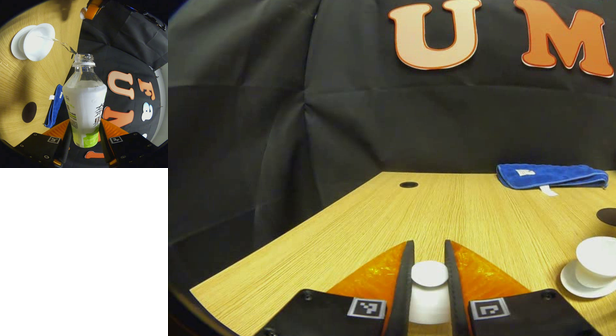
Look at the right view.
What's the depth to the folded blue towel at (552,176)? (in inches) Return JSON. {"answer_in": 19}
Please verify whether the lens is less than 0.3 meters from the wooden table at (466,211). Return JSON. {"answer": false}
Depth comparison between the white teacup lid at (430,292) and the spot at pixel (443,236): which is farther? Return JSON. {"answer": "spot at pixel (443,236)"}
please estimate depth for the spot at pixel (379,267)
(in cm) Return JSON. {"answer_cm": 11}
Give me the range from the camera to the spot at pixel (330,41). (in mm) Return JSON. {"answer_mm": 599}
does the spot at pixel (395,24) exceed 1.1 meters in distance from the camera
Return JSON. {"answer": false}
